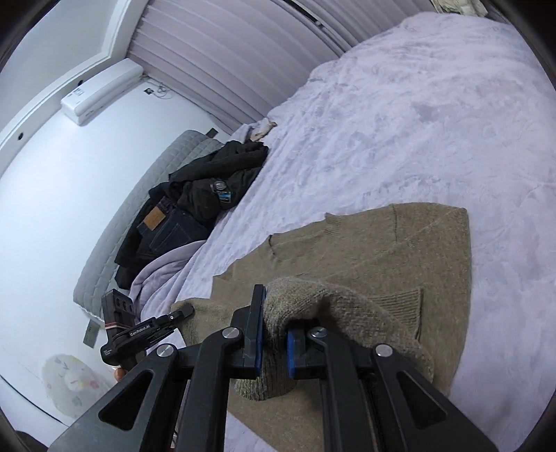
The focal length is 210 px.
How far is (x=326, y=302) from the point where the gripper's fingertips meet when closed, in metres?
0.04

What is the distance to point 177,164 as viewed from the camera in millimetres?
1440

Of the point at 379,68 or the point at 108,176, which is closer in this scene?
the point at 379,68

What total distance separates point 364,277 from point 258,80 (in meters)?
1.90

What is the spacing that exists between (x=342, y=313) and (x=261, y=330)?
0.134 ft

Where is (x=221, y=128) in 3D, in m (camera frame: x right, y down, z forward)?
(-0.556, -1.191, 2.080)

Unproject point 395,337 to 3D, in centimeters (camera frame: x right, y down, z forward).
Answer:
(7.0, 5.7, 9.7)

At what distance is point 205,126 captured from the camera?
1953mm

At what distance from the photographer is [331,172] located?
1.188 feet

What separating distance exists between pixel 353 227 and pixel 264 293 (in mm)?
175

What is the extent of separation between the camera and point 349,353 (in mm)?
65

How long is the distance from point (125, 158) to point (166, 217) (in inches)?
41.47

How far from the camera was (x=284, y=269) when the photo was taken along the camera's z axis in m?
0.32

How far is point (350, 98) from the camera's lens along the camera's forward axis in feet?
1.57

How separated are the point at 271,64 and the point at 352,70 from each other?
1083mm

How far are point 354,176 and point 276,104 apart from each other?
1.73 m

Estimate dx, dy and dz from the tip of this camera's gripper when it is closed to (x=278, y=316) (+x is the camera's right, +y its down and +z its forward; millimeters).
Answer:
(1, -2, -38)

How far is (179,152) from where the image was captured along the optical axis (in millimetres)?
1491

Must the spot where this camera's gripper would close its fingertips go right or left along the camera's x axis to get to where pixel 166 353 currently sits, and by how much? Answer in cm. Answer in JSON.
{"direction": "left", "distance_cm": 4.0}

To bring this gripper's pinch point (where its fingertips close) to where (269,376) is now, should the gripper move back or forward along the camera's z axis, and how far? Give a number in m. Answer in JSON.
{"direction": "back", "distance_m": 0.037}

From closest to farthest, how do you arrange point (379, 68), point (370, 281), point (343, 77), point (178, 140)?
point (370, 281) → point (379, 68) → point (343, 77) → point (178, 140)

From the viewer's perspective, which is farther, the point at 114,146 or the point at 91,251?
the point at 114,146

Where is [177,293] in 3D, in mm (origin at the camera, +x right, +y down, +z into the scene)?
(-347, 203, 706)

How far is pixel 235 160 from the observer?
2.296 feet

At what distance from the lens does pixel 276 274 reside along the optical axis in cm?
33.0

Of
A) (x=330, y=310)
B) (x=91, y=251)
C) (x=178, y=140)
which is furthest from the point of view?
(x=178, y=140)

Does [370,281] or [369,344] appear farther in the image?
[370,281]
